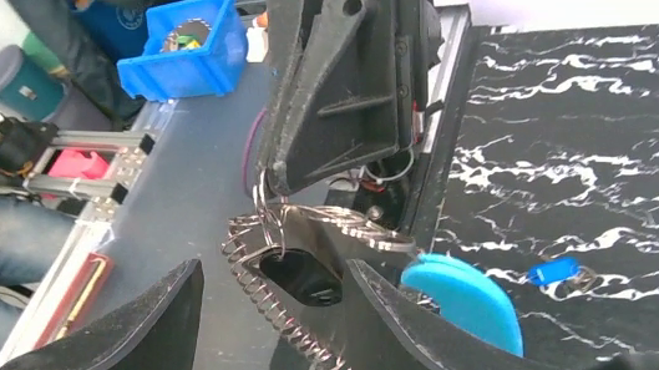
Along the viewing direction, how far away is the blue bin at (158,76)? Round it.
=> Maybe 90 centimeters.
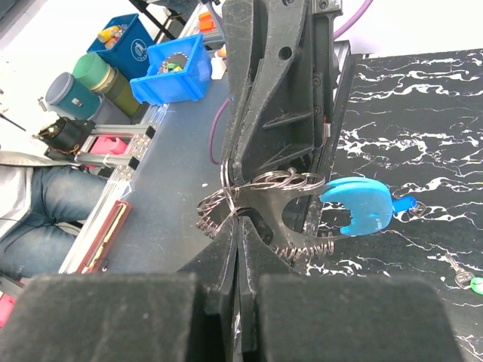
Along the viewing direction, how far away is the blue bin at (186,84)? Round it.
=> Maybe 82 centimeters.
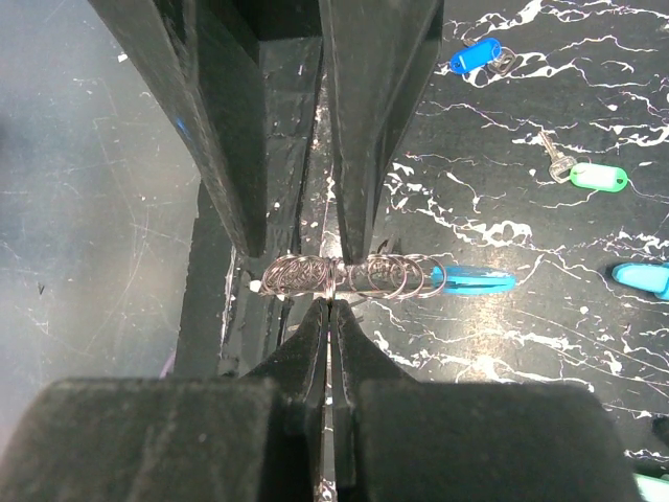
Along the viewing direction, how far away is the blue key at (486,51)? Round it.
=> Maybe 40 centimeters.
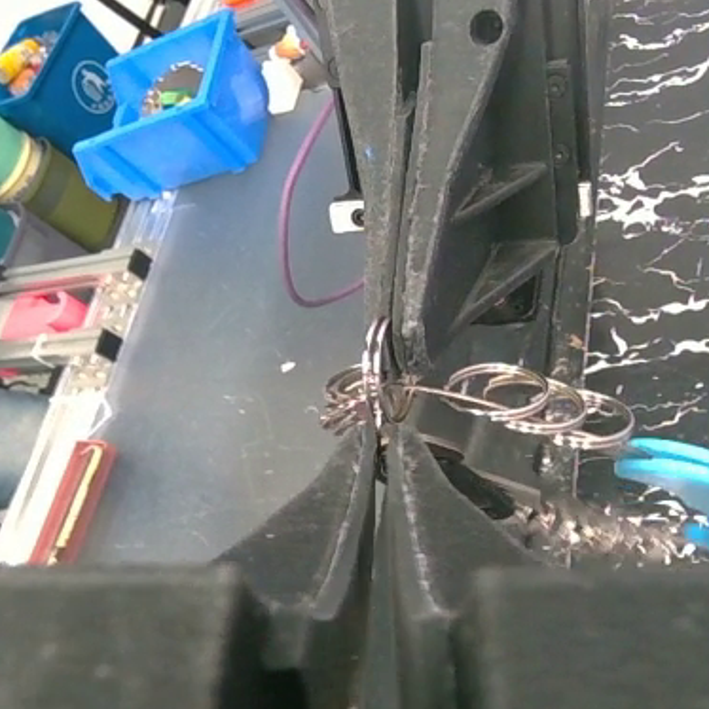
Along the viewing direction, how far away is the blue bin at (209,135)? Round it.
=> Maybe 84 centimeters.
